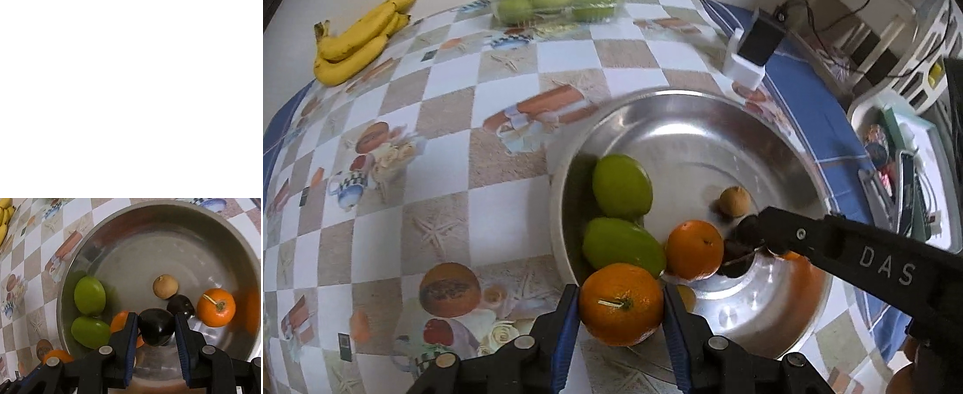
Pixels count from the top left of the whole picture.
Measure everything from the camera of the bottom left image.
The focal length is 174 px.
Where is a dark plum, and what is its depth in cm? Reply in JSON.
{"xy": [157, 327], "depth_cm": 11.1}
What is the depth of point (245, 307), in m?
0.151
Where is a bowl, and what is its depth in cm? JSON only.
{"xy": [127, 254], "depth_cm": 22.0}
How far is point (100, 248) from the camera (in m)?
0.220
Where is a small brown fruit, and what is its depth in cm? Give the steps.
Pixel: (165, 287)
Endpoints: (154, 293), (176, 279)
Size in the image = sqrt((176 - 154)^2 + (293 - 279)^2) = 26 px
True size: about 2.7 cm
Distance from the camera = focal length * true size / size in the image = 174 * 2.7 / 26 = 18.1 cm
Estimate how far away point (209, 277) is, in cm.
18.2
